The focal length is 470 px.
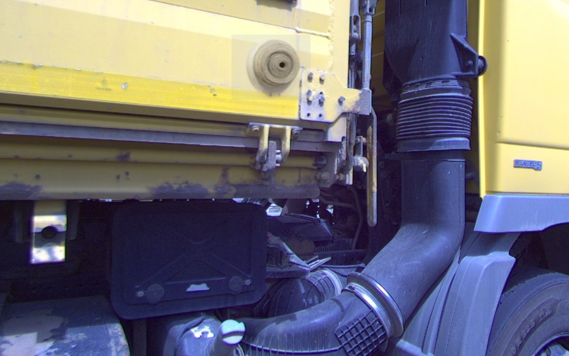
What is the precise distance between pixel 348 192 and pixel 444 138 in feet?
3.40

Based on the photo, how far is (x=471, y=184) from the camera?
1690 millimetres

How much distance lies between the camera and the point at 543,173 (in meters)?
1.69

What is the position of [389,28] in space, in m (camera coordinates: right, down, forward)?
(0.42, -0.58, 1.82)

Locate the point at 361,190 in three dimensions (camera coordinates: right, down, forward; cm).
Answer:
(38, 6, 225)

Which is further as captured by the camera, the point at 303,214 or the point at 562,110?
the point at 303,214

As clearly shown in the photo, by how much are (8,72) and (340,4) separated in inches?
32.6

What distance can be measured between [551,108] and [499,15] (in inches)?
14.0

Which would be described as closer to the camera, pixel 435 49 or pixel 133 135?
pixel 133 135

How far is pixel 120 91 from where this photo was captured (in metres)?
1.33

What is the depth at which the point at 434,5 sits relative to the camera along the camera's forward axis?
163 cm

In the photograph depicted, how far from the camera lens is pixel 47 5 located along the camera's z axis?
1.22 meters

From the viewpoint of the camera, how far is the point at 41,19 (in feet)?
3.97

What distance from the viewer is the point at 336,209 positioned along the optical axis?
2712 millimetres

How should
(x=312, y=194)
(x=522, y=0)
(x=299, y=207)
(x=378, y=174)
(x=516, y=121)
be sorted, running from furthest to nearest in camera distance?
(x=299, y=207) > (x=312, y=194) > (x=378, y=174) > (x=522, y=0) > (x=516, y=121)

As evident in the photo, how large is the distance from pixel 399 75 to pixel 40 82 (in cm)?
117

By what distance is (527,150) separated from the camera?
5.08ft

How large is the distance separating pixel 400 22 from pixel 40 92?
138 cm

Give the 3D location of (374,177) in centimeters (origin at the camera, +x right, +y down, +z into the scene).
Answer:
(42, 0, 212)

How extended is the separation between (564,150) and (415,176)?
1.74 feet

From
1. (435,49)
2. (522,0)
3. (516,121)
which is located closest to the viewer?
(516,121)

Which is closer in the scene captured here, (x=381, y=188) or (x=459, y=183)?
(x=459, y=183)

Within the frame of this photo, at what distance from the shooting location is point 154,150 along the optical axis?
1.25m
